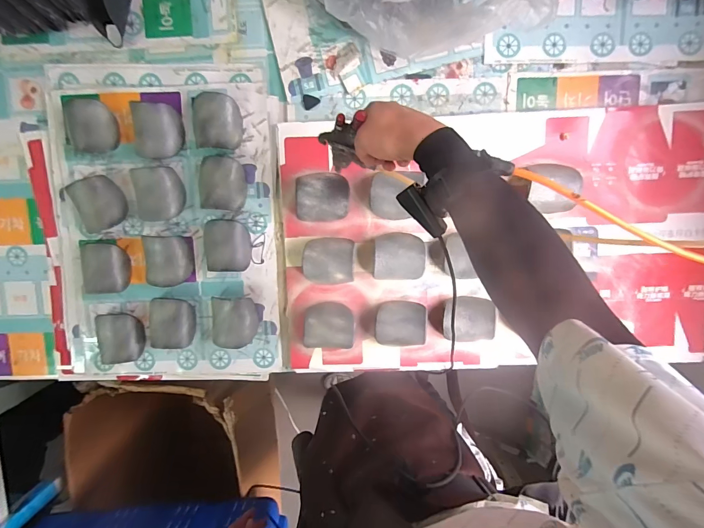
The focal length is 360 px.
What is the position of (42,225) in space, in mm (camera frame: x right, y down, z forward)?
(-599, -75, 694)

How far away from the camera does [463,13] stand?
0.497 metres

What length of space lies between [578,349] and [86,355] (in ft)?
2.698

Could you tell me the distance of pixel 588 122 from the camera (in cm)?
65.1

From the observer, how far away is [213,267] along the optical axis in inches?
25.20

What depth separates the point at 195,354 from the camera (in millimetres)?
700

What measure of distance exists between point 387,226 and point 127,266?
1.646 ft

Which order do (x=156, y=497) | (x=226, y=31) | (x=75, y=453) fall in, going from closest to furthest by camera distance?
(x=226, y=31) < (x=75, y=453) < (x=156, y=497)

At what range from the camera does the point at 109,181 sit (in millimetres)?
671

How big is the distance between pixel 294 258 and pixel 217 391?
0.490 meters

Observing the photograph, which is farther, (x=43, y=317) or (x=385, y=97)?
(x=43, y=317)

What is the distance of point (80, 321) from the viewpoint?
699 mm

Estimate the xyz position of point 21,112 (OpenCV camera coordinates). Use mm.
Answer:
(-628, -288, 680)

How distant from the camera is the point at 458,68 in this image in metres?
0.643

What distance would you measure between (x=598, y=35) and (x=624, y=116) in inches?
5.97

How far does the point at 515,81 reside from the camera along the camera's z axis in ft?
2.103

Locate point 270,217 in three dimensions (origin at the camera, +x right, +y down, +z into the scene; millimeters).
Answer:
(-152, -87, 667)

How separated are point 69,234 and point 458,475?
0.785 metres

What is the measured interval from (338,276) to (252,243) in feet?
0.570

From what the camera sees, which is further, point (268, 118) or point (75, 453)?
point (75, 453)

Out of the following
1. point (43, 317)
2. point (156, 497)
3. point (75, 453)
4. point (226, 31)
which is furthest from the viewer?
point (156, 497)

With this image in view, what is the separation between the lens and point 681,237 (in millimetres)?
672
